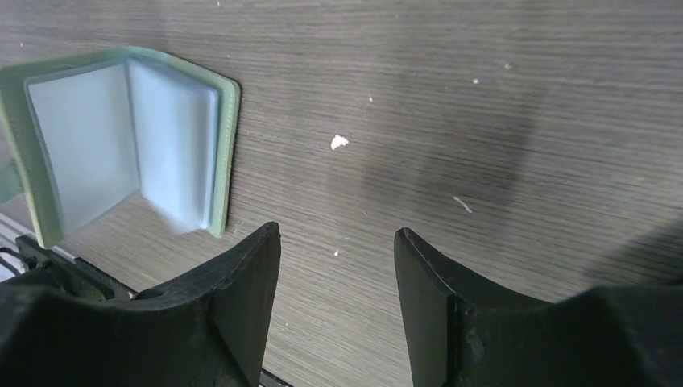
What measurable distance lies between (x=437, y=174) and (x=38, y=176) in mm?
197

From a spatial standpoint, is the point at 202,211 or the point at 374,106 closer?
the point at 374,106

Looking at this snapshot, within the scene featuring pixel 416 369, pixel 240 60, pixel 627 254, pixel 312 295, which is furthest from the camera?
pixel 312 295

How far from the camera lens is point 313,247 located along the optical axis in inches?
8.01

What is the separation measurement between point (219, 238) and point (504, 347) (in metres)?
0.22

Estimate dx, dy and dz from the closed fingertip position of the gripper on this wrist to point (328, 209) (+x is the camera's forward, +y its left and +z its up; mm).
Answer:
(39, 5, 9)

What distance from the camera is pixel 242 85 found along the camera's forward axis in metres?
0.19

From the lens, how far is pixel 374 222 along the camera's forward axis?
17.7 centimetres

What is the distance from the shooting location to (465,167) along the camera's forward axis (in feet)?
0.48

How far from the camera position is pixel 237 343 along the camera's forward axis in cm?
8.8

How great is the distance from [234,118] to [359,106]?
0.258 ft

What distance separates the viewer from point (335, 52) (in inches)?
6.22

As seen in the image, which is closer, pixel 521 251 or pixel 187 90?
pixel 521 251

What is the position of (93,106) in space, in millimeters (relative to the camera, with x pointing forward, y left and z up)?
(189, 137, 49)

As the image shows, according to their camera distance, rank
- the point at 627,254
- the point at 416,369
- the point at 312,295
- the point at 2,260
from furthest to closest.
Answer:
the point at 2,260, the point at 312,295, the point at 627,254, the point at 416,369

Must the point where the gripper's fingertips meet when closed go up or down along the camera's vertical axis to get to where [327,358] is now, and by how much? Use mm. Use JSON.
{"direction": "down", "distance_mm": 91}

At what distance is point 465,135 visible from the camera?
0.465 feet

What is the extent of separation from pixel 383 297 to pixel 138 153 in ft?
0.59

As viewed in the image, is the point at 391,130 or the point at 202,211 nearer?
the point at 391,130

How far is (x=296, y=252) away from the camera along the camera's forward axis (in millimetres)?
211

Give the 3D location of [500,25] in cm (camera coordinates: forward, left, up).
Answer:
(12.4, -5.6, 6.1)

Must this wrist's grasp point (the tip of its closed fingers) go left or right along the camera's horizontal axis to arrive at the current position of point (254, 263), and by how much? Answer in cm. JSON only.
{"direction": "left", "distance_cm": 2.4}

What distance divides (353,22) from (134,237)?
0.27 metres

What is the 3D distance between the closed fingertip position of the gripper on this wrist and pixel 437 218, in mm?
48

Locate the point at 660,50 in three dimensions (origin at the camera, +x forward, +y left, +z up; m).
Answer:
(0.106, -0.097, 0.044)

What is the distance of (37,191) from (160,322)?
0.597 feet

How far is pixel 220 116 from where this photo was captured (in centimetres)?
19.7
